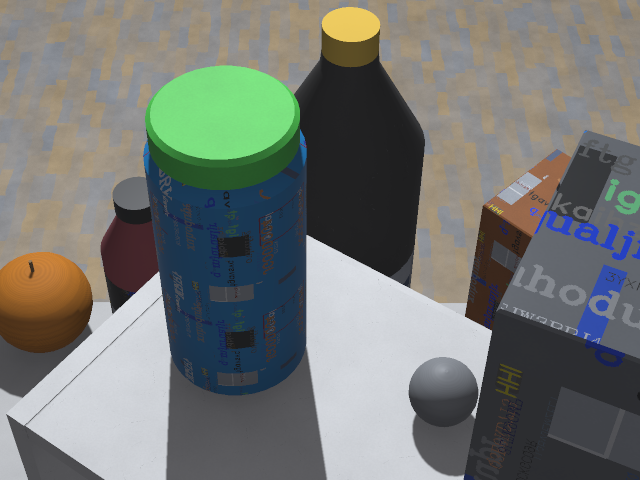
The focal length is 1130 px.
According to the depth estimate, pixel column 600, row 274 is 28cm from the camera.
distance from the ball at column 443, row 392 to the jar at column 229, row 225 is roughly 12cm
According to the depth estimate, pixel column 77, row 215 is 178cm from the camera.
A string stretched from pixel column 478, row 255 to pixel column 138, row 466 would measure 29cm.
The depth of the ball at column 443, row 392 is 47cm.
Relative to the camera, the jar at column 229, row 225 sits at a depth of 41cm.
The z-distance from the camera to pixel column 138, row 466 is 47cm.
